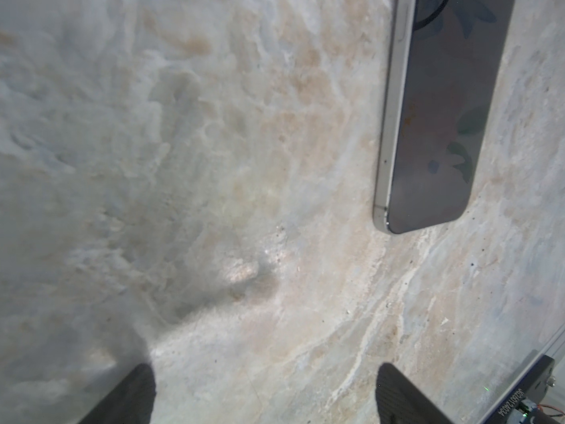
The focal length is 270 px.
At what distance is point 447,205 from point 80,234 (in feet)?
0.552

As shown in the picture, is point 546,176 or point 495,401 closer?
point 546,176

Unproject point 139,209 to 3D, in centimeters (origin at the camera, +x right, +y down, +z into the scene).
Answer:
(-4.4, -0.1, 8.0)

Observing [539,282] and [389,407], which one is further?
[539,282]

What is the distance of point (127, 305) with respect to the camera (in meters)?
0.083

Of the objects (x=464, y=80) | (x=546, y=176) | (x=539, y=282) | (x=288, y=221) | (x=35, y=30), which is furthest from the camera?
(x=539, y=282)

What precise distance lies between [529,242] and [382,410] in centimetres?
25.1

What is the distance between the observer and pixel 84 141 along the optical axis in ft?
0.227

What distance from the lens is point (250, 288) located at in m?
0.107

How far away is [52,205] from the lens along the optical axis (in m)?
0.068

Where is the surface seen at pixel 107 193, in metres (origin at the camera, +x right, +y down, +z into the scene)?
(-0.051, -0.005, 0.074)

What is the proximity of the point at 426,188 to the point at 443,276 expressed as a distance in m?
0.080

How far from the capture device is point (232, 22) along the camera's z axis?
83 millimetres

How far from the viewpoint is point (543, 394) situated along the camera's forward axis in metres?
0.382

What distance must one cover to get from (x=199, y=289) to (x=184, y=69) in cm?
6.8

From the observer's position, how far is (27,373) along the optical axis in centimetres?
7.2

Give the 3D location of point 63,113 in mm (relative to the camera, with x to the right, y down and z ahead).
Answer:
(-57, -24, 66)

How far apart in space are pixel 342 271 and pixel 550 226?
263mm

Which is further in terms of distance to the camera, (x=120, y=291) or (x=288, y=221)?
(x=288, y=221)

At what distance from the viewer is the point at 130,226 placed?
0.260 feet

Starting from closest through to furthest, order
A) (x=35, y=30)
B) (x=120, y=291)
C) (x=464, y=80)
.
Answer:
(x=35, y=30) → (x=120, y=291) → (x=464, y=80)

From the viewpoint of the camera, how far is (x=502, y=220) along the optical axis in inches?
8.47

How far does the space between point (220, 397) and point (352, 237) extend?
90mm
